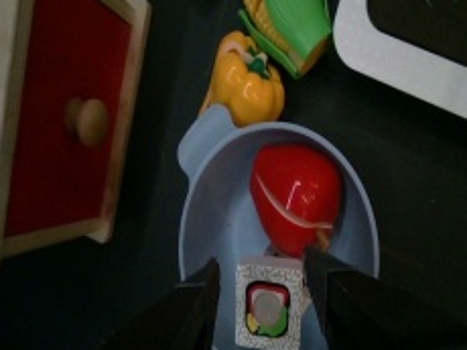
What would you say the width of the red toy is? 53 millimetres.
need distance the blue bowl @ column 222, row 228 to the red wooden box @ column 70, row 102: 124 millimetres.
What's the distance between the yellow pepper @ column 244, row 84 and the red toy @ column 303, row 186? 65 millimetres.
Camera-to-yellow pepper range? 209 millimetres.
